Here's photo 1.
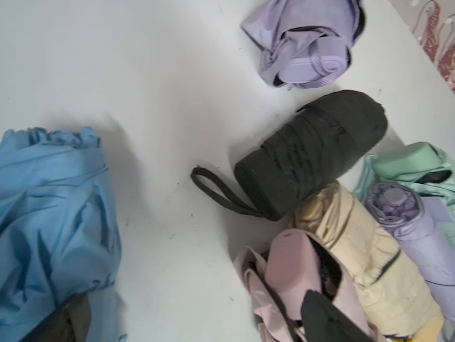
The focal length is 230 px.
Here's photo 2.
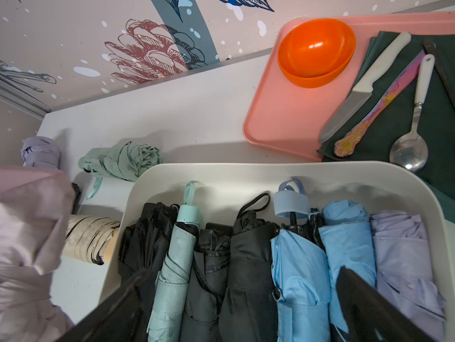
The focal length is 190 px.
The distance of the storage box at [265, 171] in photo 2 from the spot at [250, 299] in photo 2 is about 13.5 centimetres.
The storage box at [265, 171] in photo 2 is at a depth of 24.8 centimetres.
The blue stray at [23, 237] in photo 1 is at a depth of 8.3 centimetres.
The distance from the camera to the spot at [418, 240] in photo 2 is 15.5 centimetres.
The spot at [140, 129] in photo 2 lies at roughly 46.3 centimetres from the camera.
